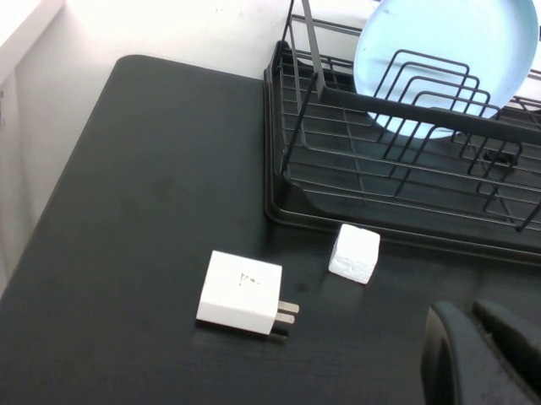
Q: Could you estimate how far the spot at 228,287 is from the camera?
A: That's 37.5 centimetres.
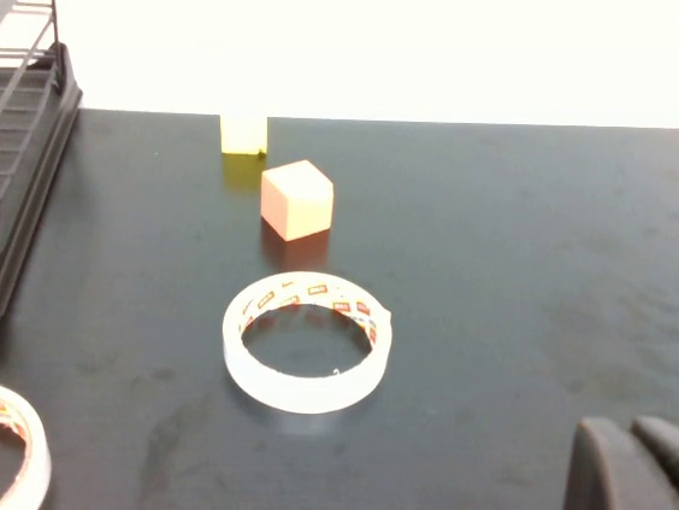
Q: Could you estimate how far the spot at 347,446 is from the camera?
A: That's 36.5 centimetres.
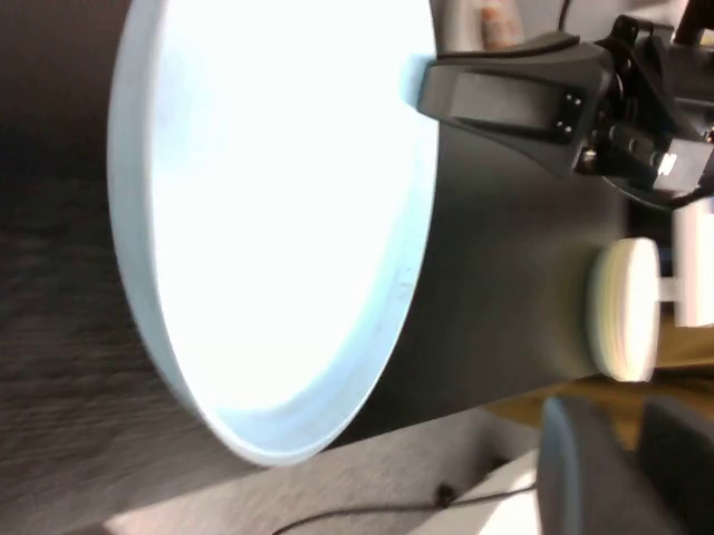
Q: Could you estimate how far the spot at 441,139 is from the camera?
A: That's 60.9 centimetres.
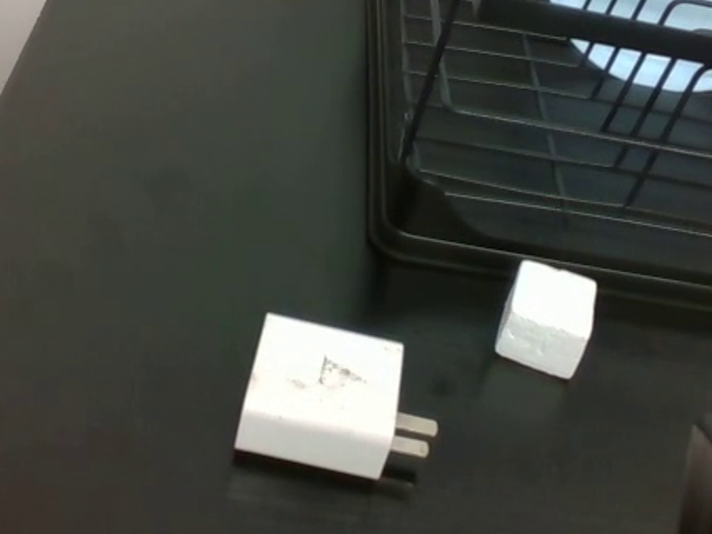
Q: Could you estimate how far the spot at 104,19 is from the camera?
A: That's 60.1 centimetres.
